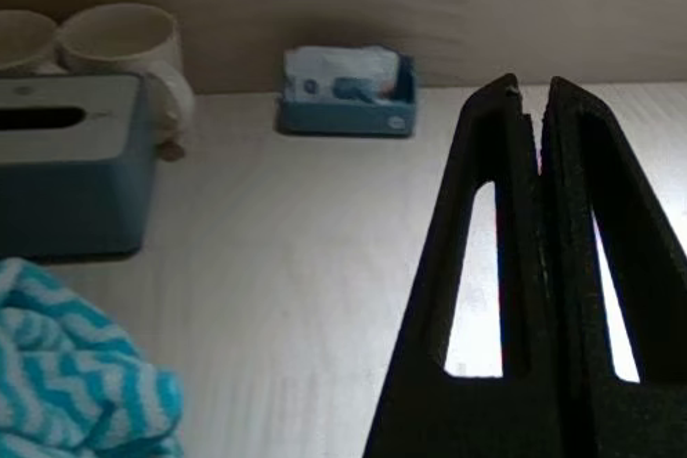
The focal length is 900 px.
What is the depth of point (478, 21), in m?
0.800
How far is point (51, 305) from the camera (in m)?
0.492
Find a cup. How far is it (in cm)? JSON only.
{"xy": [120, 36], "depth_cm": 70.1}
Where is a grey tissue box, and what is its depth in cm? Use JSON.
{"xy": [10, 170], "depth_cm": 56.5}
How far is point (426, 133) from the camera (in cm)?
77.8
